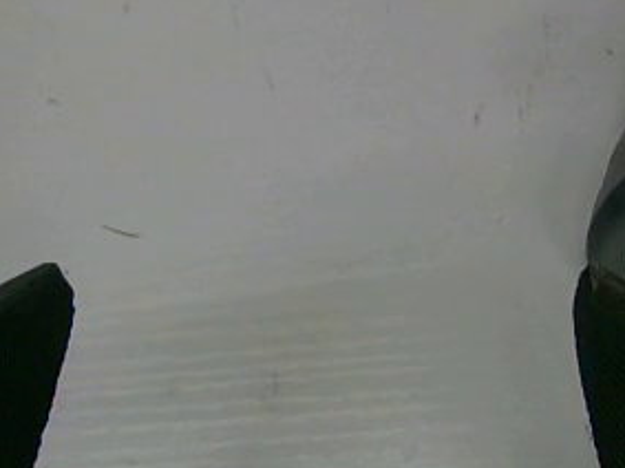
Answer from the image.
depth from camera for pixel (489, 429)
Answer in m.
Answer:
Roughly 0.228 m
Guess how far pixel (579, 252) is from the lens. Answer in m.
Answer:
Roughly 0.247 m
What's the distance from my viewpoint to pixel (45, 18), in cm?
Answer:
Roughly 31.0 cm
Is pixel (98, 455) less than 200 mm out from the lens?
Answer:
No
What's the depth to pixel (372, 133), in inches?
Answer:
Roughly 10.7 in
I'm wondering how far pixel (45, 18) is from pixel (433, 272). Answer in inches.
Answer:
Roughly 6.6 in
